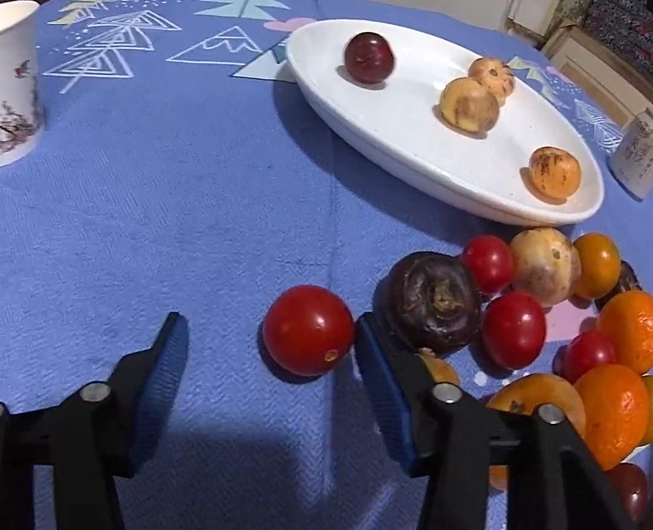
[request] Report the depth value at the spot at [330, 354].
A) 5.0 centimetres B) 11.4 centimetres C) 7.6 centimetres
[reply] B
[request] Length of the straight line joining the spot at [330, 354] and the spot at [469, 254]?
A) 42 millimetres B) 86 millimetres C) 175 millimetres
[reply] B
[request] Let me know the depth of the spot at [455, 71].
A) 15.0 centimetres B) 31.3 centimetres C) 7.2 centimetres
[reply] B
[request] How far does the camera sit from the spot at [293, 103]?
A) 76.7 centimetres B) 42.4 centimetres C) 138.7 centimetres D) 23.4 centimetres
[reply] D
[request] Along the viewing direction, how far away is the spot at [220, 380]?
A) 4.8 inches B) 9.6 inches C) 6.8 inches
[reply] A
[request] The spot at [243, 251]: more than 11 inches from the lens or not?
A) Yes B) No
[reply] B
